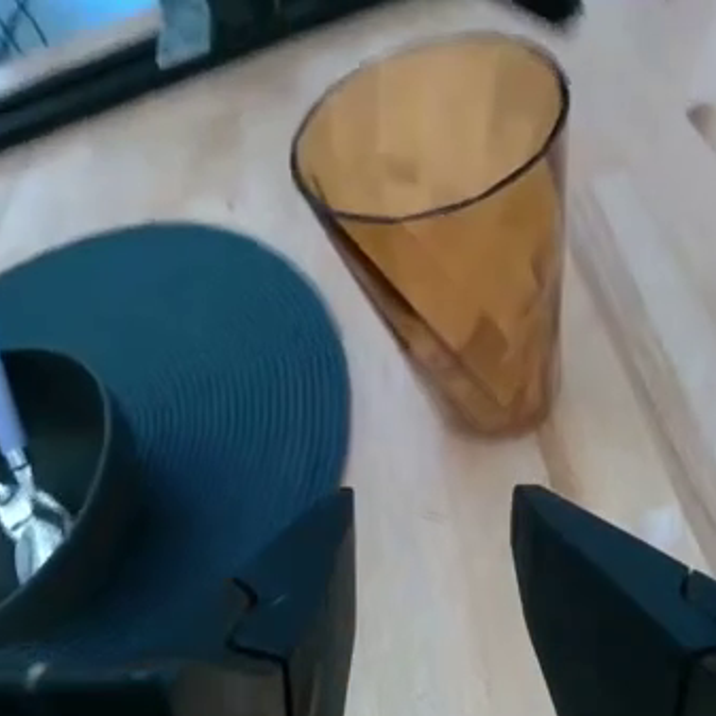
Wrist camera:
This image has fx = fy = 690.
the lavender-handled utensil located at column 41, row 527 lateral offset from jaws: 165 mm to the left.
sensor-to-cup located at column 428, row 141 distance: 249 mm.
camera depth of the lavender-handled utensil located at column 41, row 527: 326 mm.
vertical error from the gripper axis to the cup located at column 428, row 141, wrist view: 55 mm up.
